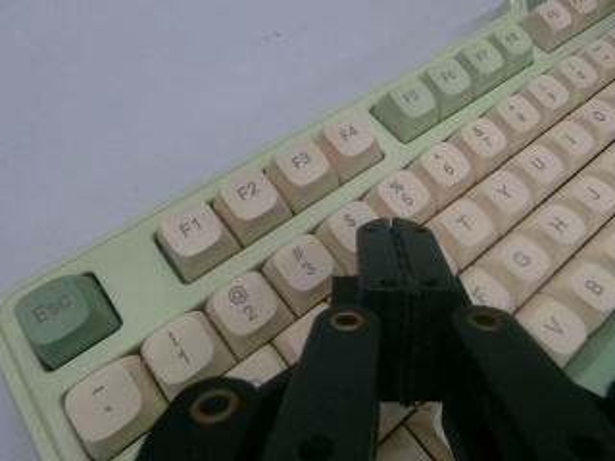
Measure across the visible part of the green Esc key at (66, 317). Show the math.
Actual size ≈ 1.9 cm
Edge pixels: (45, 284), (86, 347)
Size in the image = √((86 - 45)² + (347 - 284)²) = 75 px
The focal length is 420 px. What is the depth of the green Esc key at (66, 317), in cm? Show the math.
Distance = focal length · actual size / size in the image = 420 · 1.9 / 75 = 10.6 cm
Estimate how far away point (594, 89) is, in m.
0.17
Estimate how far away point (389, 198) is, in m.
0.13
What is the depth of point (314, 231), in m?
0.13
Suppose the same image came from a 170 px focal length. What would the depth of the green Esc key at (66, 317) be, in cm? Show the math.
Distance = focal length · actual size / size in the image = 170 · 1.9 / 75 = 4.3 cm
